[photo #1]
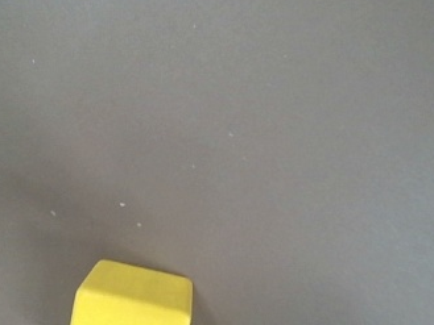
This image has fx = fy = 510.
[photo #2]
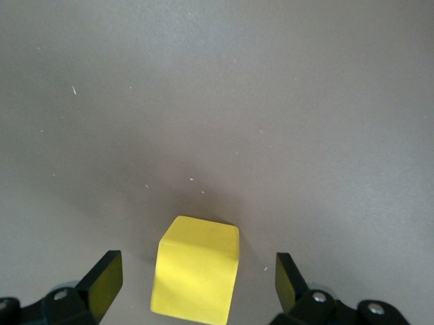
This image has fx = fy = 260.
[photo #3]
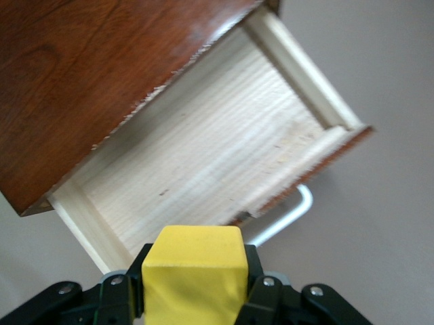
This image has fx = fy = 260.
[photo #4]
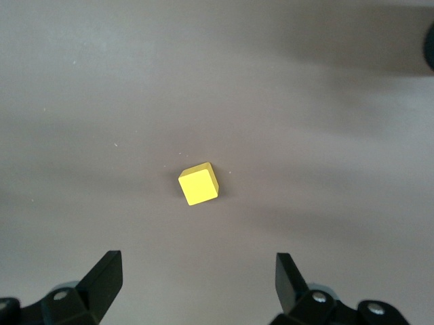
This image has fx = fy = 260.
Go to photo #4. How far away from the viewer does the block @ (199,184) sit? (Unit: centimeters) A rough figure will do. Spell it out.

Forty centimetres.

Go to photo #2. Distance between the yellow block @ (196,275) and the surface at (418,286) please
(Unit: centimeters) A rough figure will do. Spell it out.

Seventeen centimetres.

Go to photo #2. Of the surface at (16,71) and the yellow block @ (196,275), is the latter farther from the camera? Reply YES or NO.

NO.

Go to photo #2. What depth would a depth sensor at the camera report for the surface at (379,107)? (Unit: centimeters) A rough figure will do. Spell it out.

Eighteen centimetres.

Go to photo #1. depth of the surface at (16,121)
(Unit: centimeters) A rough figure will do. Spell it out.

Twenty-four centimetres.

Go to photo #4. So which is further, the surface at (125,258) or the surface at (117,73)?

The surface at (125,258).

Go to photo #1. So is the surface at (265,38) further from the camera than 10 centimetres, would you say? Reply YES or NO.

YES.

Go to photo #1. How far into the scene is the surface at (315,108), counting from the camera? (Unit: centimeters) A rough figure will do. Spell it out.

Twenty-five centimetres.

